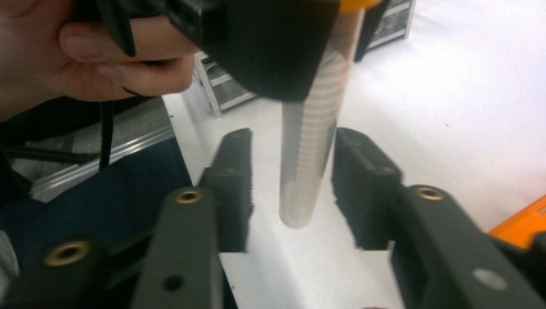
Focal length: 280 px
(1) Compute the depth of the spot at pixel (403, 58) in camera coordinates. Measure in millimetres.
Solution: Around 303 millimeters.
(2) Tell me the distance from the camera to the spot at pixel (215, 197). Measure in millimetres.
Solution: The camera is 77 millimeters from the spot at pixel (215, 197).
(3) What is the depth value of the spot at pixel (356, 111)? Measure in millimetres.
Solution: It's 262 millimeters away.
